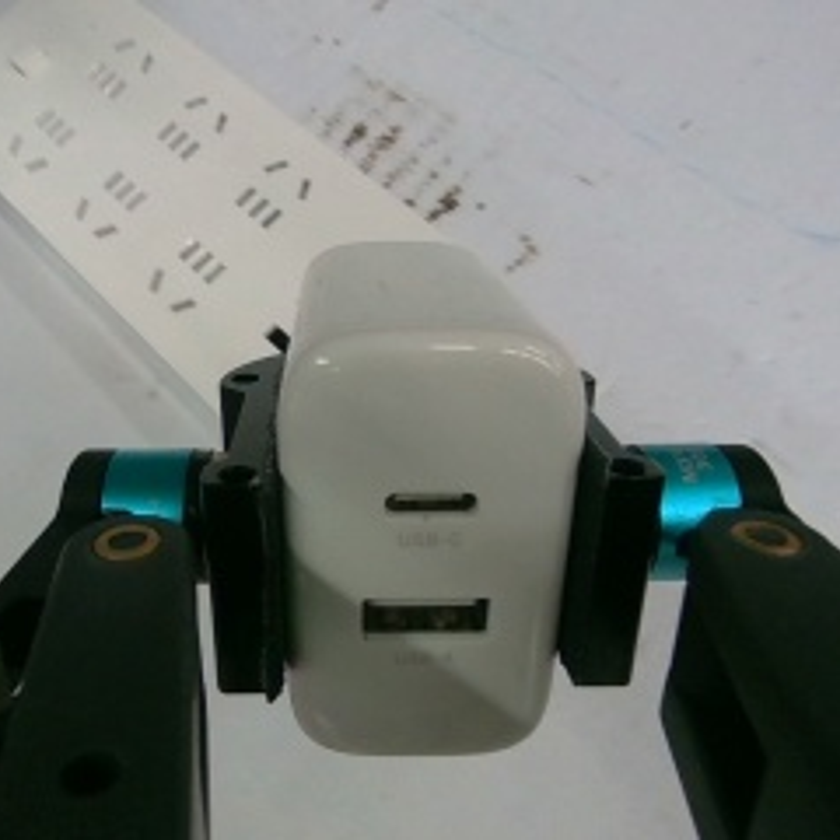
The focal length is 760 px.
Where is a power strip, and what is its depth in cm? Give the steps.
Position in the image: (183, 194)
Opposite edges: (77, 269), (255, 91)
Size in pixels = sqrt((255 - 77)^2 + (269 - 91)^2) = 252 px
True size: about 8.5 cm
Distance from the camera = focal length * true size / size in pixels = 760 * 8.5 / 252 = 25.6 cm
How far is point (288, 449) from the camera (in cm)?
8.3
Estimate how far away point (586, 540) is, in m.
0.086
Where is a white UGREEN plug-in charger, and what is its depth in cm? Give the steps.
Position in the image: (432, 393)
Opposite edges: (285, 498), (572, 498)
Size in pixels = 572 - 285 = 287 px
True size: about 3.2 cm
Distance from the camera = focal length * true size / size in pixels = 760 * 3.2 / 287 = 8.5 cm
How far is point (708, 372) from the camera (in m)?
0.229
